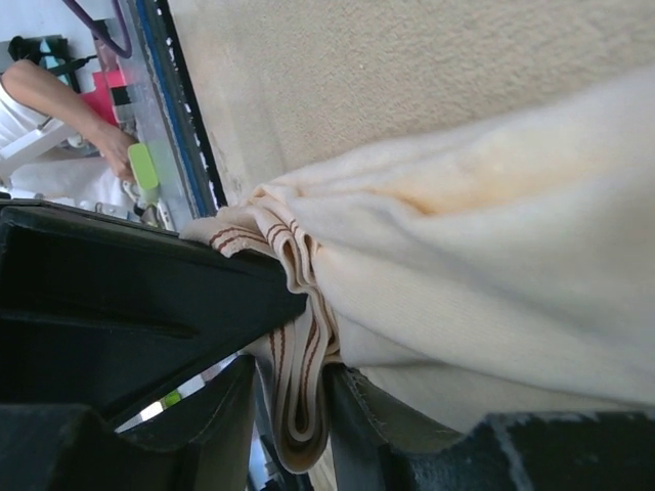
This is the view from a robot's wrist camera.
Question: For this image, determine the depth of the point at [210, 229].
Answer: It's roughly 13 centimeters from the lens.

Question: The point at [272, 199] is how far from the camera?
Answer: Depth: 13 centimeters.

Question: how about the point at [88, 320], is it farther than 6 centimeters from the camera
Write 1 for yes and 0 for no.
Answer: 1

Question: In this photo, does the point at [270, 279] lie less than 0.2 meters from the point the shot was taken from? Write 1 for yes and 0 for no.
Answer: 1

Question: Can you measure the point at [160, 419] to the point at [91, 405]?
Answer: My estimate is 5 centimeters.

